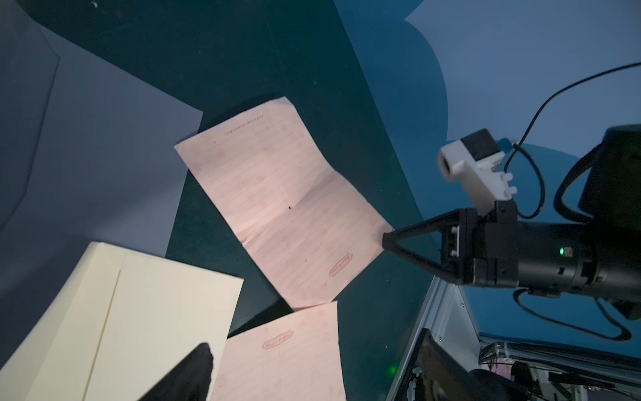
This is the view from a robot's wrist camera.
<question>Would it be wrong to say the gripper is to the right of the cream envelope at x=139, y=312 in the wrist camera image?</question>
<answer>no</answer>
<question>If someone wants the gripper to touch the grey-blue envelope at x=87, y=139, which way, left or right, should they move it in the camera's view?</question>
<answer>left</answer>
<question>With y growing downward, would a filter keeping objects whose y is smaller than the y of the grey-blue envelope at x=87, y=139 keep the cream envelope at x=139, y=312?</question>
<answer>no</answer>
<question>Sliding a ruler held flat across the picture from its bottom edge upward, which of the cream envelope at x=139, y=312 or the grey-blue envelope at x=87, y=139 does the ruler reach first?</question>
<answer>the cream envelope</answer>
